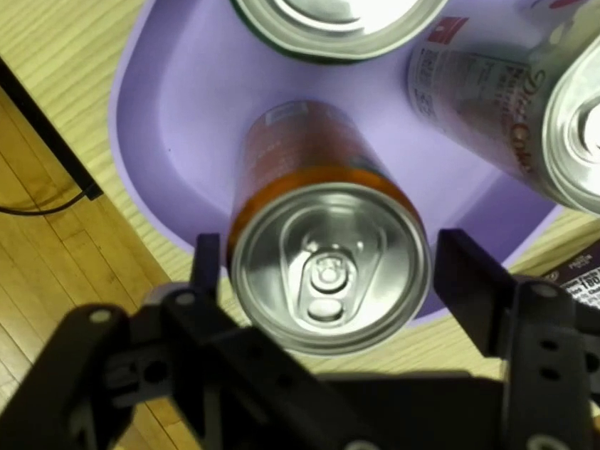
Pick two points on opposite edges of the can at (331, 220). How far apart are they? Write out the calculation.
Real size ~ 5.2 cm
Edge pixels: (236, 292), (390, 178)
Size in the image = sqrt((390 - 236)**2 + (292 - 178)**2) = 192 px
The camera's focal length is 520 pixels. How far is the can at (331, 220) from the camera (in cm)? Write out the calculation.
Depth = focal length * real size / size in the image = 520 * 5.2 / 192 = 14.1 cm
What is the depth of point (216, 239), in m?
0.154
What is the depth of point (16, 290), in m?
1.141
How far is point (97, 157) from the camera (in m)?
0.241
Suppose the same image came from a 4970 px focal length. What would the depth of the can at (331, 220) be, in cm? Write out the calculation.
Depth = focal length * real size / size in the image = 4970 * 5.2 / 192 = 134.6 cm
